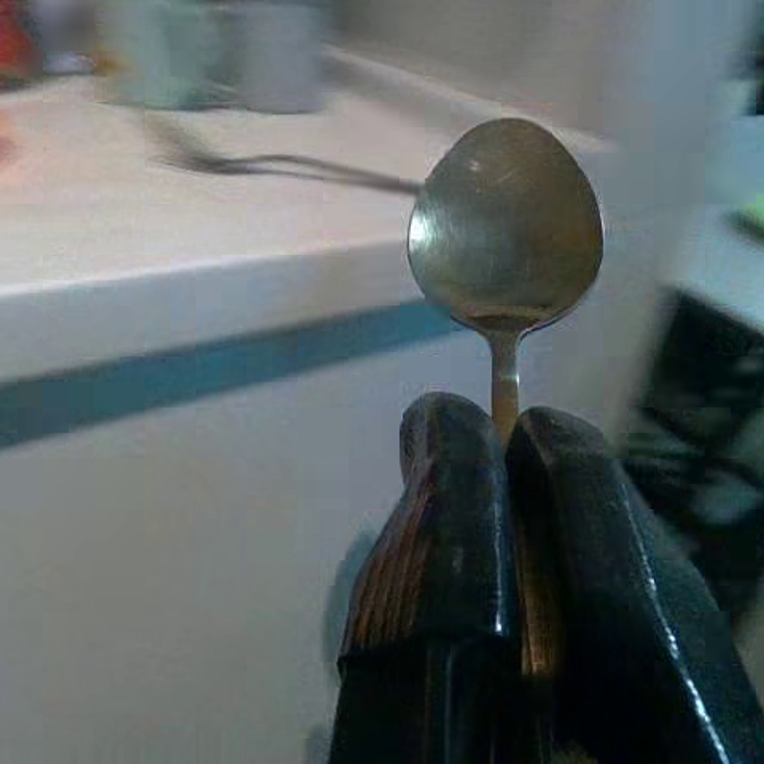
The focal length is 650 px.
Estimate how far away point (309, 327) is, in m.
0.30
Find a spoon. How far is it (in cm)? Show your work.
Location: (505, 217)
Edges: (408, 223), (570, 311)
Span in pixels = √((570 - 408)² + (311 - 223)²) = 184 px
True span ≈ 4.0 cm
Distance = focal length × true span / span in pixels = 650 × 4.0 / 184 = 14.1 cm
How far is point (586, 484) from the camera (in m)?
0.07
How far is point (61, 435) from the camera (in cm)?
25.6
